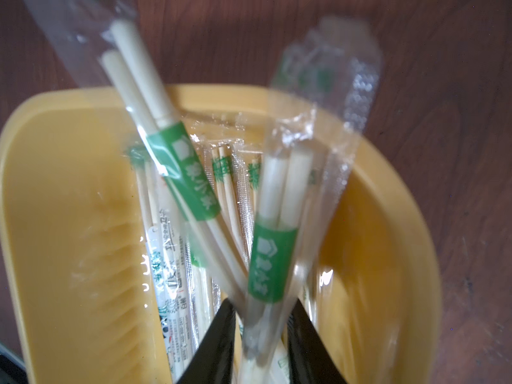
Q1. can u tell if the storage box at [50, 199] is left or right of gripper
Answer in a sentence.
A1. Horizontally, the storage box at [50, 199] is offset from the gripper to the left.

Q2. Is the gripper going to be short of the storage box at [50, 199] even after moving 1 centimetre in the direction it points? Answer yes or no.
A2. yes

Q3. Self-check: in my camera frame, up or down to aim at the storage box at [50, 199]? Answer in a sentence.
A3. For pointing at the storage box at [50, 199], the required shift in the wrist image is up.

